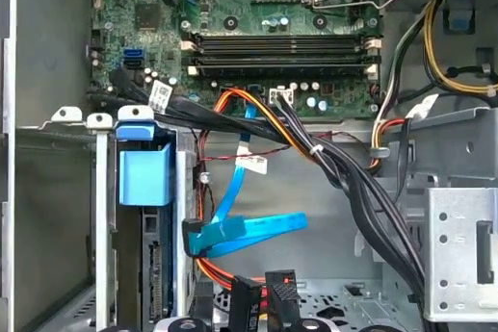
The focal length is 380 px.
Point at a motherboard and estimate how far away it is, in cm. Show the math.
Position in the image: (207, 9)
Endpoints: (92, 19), (380, 19)
Size in pixels = 380 - 92 = 288 px
Physical size ≈ 24.4 cm
Distance from the camera = focal length · physical size / size in pixels = 380 · 24.4 / 288 = 32.2 cm
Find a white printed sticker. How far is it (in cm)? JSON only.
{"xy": [160, 91], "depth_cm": 25.3}
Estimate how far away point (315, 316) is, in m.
0.28
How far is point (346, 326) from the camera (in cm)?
26.2
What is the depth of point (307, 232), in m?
0.34
